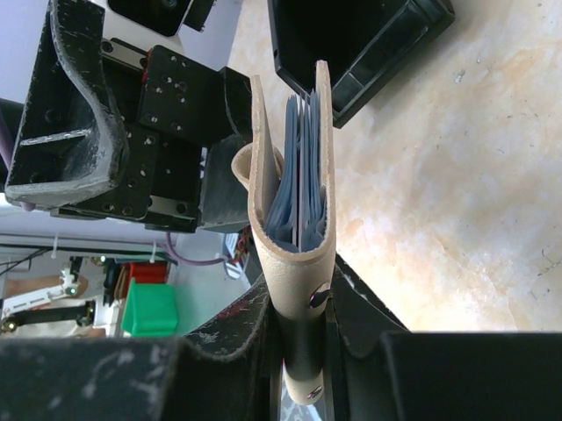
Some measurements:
In the real scene, the spot at pixel (53,143) and the spot at pixel (459,89) are separated by 22.7cm, point to point.
A straight line from the spot at pixel (64,331) to the spot at pixel (465,284) would be 122.2cm long.
Measured from the camera, the spot at pixel (64,331) is 114.7cm away.
From the spot at pixel (156,253) to the spot at pixel (141,362) it is 83.4cm.
In this image, the depth of the spot at pixel (465,284) is roughly 21.7cm.
For the spot at pixel (141,362) versus the spot at pixel (53,143), closer to the camera is the spot at pixel (141,362).
